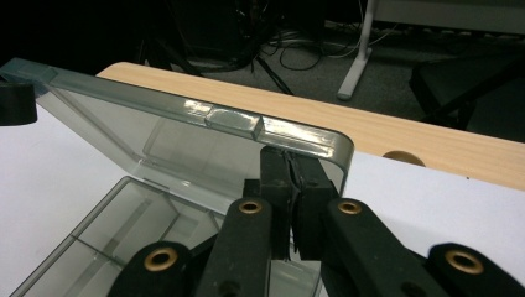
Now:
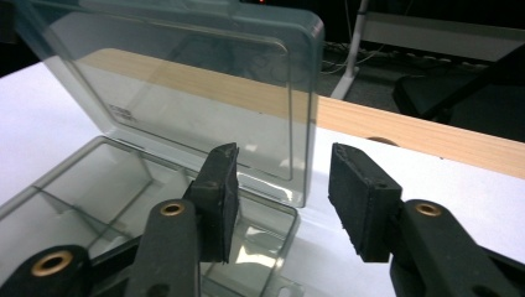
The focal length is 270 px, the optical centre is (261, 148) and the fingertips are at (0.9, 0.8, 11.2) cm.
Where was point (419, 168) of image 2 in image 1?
[443, 191]
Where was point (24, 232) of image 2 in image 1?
[65, 286]
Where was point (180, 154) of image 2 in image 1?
[205, 196]
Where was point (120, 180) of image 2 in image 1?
[151, 224]
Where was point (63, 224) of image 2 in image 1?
[101, 277]
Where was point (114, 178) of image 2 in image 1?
[145, 225]
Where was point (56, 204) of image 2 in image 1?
[92, 254]
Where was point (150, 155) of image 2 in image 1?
[176, 197]
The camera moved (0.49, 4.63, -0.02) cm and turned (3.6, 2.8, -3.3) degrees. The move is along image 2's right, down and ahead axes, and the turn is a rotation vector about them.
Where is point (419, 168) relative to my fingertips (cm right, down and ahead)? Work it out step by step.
Match in image 1: (443, 191)
Lens distortion: small
With the camera's turn undone = (443, 191) rotated by (-3.6, -2.8, 3.3) degrees = (423, 217)
Disparity in y = 217 - 168 = 49 px
Pixels from centre = 217 - 148 = 69 px
Depth = (focal length × move down - pixels from centre × move ahead) / disparity = (270 × 4.63 - 69 × (-0.02)) / 49 = (1250.1 - (-1.38)) / 49 = 1251.48 / 49 = 25.5 cm
Right of the camera ≈ 15.1 cm
Down from the camera ≈ 1.9 cm
From the fingertips = (right, down, depth) - fingertips = (15.1, 1.9, 25.5) - (0.9, 0.8, 11.2) = (14.2, 1.1, 14.3) cm
Is that point where the fingertips would close? no
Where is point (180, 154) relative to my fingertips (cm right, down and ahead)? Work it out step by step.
Match in image 1: (205, 196)
Lens distortion: small
With the camera's turn undone = (205, 196) rotated by (-3.6, -2.8, 3.3) degrees = (187, 211)
Disparity in y = 211 - 154 = 57 px
Pixels from centre = 211 - 148 = 63 px
Depth = (focal length × move down - pixels from centre × move ahead) / disparity = (270 × 4.63 - 63 × (-0.02)) / 57 = (1250.1 - (-1.26)) / 57 = 1251.36 / 57 = 22.0 cm
Right of the camera = (x - centre x) × depth / focal length = (180 - 261) × 22.0 / 270 = -6.6 cm
Down from the camera = (y - centre y) × depth / focal length = (154 - 148) × 22.0 / 270 = 0.5 cm
From the fingertips = (right, down, depth) - fingertips = (-6.6, 0.5, 22.0) - (0.9, 0.8, 11.2) = (-7.5, -0.3, 10.8) cm
Is that point where the fingertips would close? no
